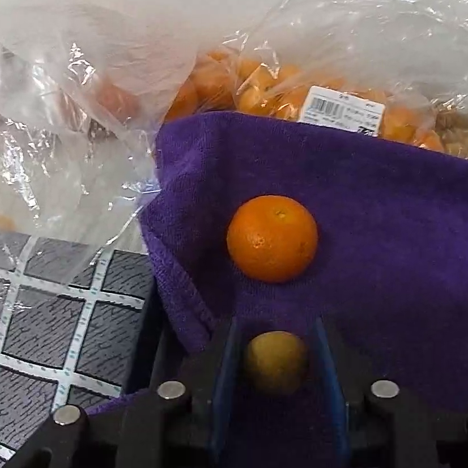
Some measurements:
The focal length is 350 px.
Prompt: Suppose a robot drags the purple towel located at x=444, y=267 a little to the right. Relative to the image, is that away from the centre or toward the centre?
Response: Away from the centre.

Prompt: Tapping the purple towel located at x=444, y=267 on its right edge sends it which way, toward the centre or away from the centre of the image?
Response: Toward the centre.

